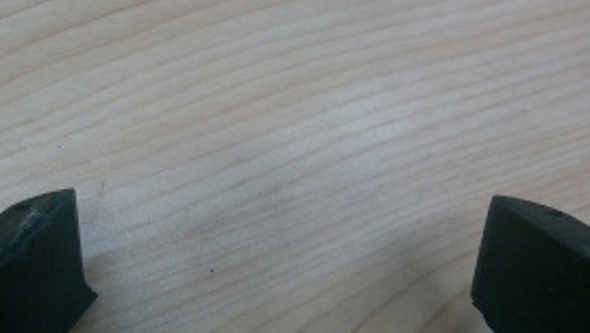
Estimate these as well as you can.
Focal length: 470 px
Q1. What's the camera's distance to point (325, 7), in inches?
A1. 6.0

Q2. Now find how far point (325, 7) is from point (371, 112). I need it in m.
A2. 0.041

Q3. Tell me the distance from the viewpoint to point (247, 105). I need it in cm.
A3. 12.6

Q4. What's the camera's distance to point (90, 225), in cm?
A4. 10.1

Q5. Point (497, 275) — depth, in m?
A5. 0.087

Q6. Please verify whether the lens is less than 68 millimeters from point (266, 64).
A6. No.

